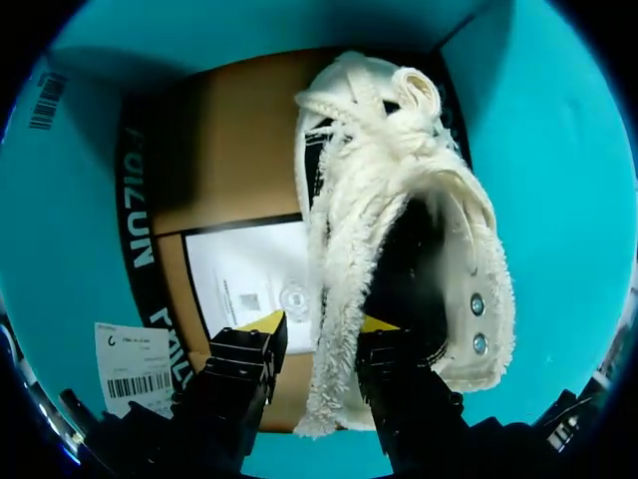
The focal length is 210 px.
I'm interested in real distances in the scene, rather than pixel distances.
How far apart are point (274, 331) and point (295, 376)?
0.114 m

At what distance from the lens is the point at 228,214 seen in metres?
0.143

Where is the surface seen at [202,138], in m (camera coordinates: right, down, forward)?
(-0.091, -0.077, 0.134)

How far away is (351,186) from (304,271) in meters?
0.090

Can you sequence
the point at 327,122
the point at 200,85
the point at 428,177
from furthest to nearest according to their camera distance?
the point at 200,85
the point at 327,122
the point at 428,177

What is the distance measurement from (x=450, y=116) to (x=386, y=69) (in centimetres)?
7.4

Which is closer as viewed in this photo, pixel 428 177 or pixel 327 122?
pixel 428 177

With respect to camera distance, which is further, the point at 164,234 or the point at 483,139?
the point at 164,234

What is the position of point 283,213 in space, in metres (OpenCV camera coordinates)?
(-0.025, -0.017, 0.145)

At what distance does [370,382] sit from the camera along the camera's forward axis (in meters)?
0.063

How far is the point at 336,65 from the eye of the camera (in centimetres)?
8.6

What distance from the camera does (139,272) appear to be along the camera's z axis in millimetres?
115

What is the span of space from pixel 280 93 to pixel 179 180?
0.103 meters

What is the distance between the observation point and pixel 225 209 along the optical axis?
143 millimetres

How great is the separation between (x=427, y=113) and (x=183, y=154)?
0.548 feet

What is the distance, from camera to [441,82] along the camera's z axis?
0.112 metres

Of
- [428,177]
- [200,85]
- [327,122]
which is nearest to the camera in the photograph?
[428,177]

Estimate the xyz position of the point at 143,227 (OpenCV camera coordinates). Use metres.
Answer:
(-0.142, -0.008, 0.127)

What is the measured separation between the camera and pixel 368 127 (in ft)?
0.243

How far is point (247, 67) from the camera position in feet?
0.409

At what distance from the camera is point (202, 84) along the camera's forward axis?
0.411 feet

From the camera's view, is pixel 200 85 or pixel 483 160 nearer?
pixel 483 160

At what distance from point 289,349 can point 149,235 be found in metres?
0.154
